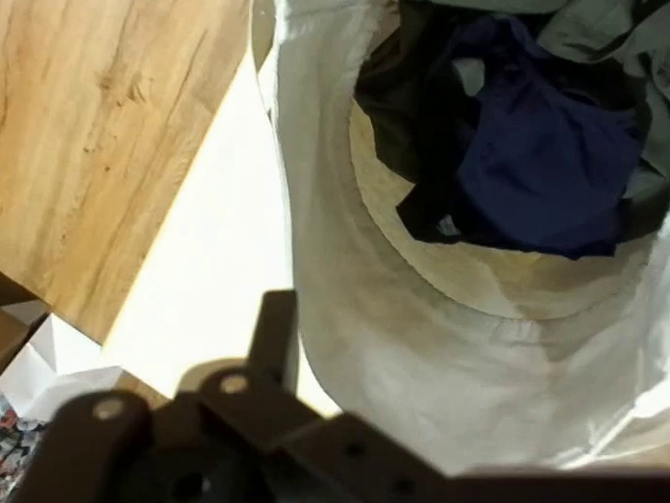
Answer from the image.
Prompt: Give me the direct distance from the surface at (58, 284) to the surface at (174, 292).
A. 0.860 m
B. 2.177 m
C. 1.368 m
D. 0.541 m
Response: A. 0.860 m

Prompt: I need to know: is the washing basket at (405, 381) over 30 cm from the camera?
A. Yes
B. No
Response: A. Yes

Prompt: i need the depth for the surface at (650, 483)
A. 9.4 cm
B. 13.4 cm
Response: A. 9.4 cm

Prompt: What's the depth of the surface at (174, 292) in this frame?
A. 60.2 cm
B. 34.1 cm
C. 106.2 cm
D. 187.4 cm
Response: C. 106.2 cm

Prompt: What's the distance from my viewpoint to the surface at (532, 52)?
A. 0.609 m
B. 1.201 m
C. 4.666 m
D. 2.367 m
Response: A. 0.609 m

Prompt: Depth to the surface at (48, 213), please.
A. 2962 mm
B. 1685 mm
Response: B. 1685 mm

